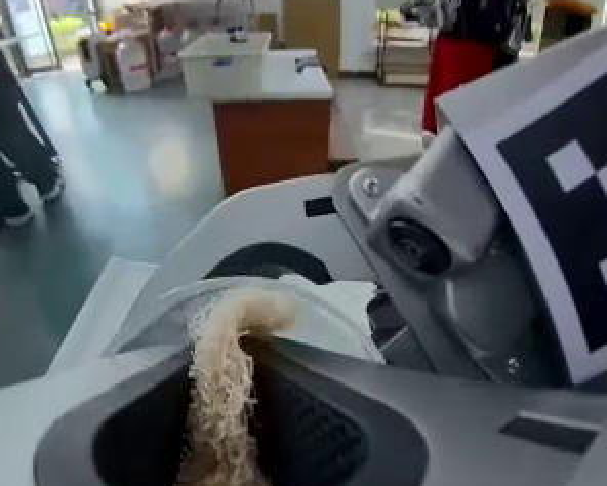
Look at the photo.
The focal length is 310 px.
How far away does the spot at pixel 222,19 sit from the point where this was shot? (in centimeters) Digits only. 249.6
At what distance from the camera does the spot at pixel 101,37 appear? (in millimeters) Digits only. 2231
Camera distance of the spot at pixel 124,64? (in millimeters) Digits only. 2176
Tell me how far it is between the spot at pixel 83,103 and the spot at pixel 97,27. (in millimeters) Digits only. 1720
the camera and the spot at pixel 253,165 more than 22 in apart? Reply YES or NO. YES
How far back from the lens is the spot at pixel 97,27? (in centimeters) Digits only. 273.0
